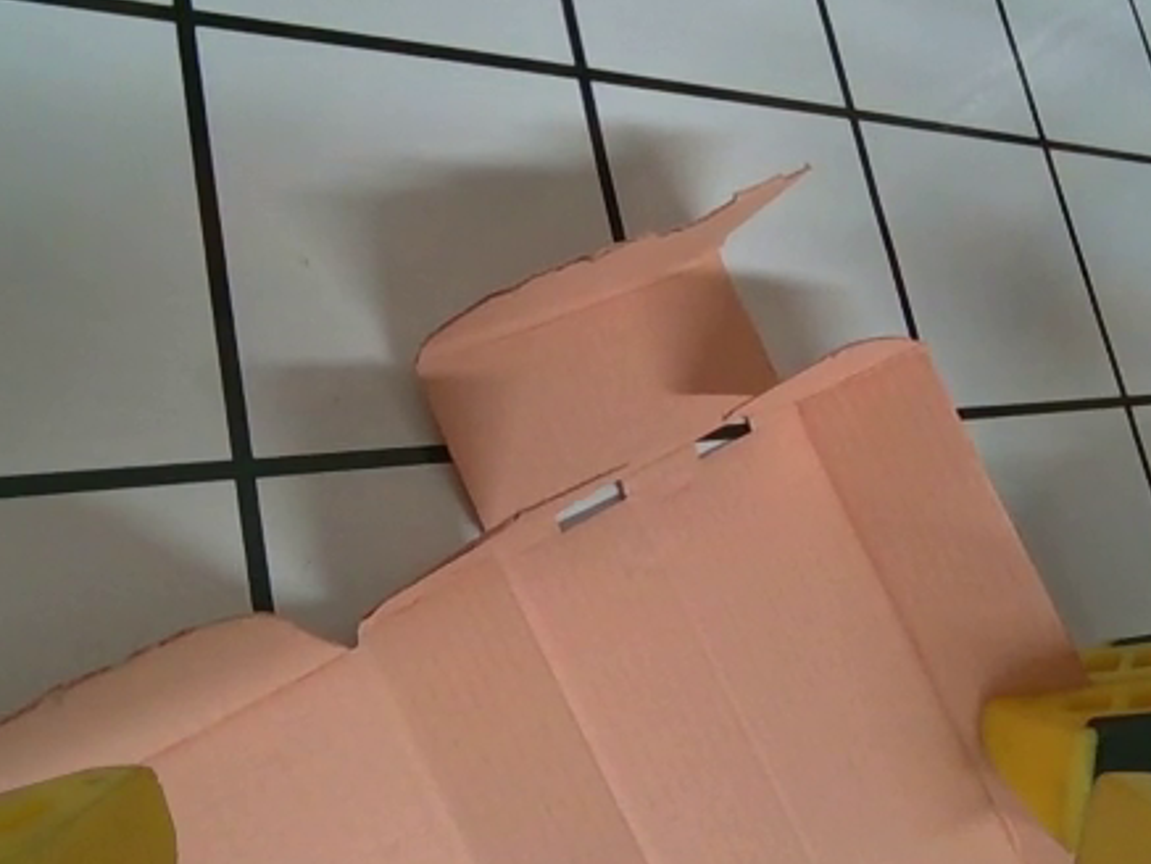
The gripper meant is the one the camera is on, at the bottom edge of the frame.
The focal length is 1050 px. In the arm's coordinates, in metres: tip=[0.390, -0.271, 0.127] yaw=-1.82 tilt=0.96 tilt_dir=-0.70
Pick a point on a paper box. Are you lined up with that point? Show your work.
Paper box: pixel (636, 794)
Where the gripper would land if lowered vertically: (278, 832)
Error right in the picture ≈ 0.075 m
Error up in the picture ≈ 0.009 m
Picture right, in the arm's axes = (cos(yaw), sin(yaw)) = (cos(-1.82), sin(-1.82)) = (-0.247, -0.969)
Picture up, in the arm's axes = (-sin(yaw), cos(yaw)) = (0.969, -0.247)
Move = error right × picture right + error up × picture up = 0.075 × (-0.247, -0.969) + 0.009 × (0.969, -0.247) = (-0.010, -0.075) m
Target = tip + move = (0.390, -0.271) + (-0.010, -0.075) = (0.380, -0.346) m
Length of the move = √((-0.010)² + (-0.075)²) = 0.076 m
Lined up (within 0.02 m)? 0.076 ≥ 0.02, so no
